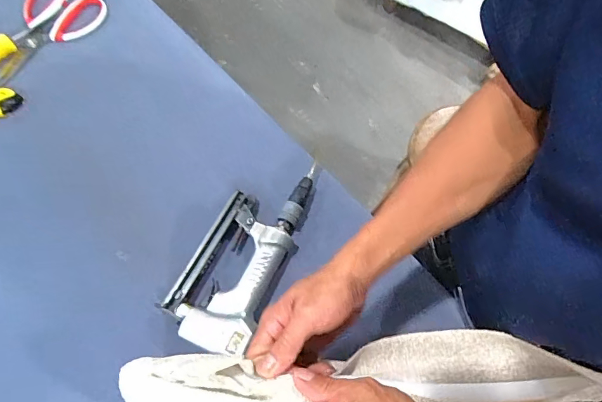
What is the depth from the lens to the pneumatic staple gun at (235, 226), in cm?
54.2
